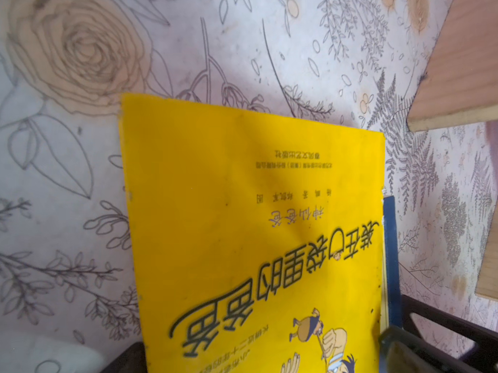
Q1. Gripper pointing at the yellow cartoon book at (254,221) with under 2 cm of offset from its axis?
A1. Nope

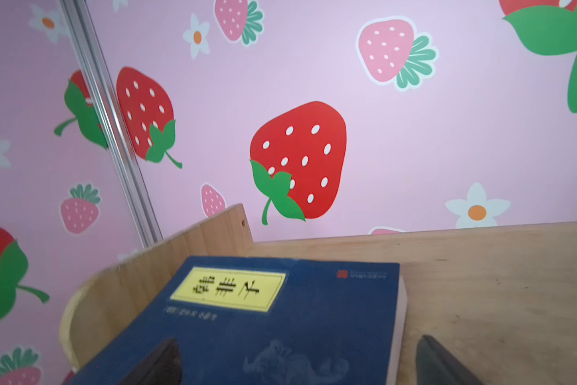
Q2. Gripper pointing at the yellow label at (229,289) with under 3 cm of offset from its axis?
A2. Nope

